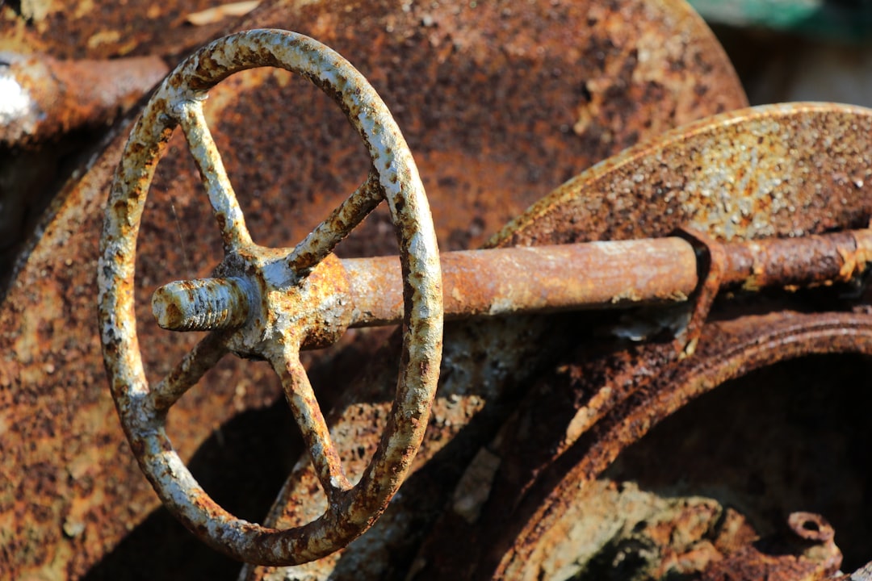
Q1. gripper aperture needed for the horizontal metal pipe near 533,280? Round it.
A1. approx. 3 centimeters

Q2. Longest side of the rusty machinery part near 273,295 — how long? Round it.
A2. approx. 25 centimeters

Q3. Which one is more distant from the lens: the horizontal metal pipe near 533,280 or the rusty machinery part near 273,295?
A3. the horizontal metal pipe

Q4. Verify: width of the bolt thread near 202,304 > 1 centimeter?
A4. yes

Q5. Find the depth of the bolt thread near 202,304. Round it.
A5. approx. 65 centimeters

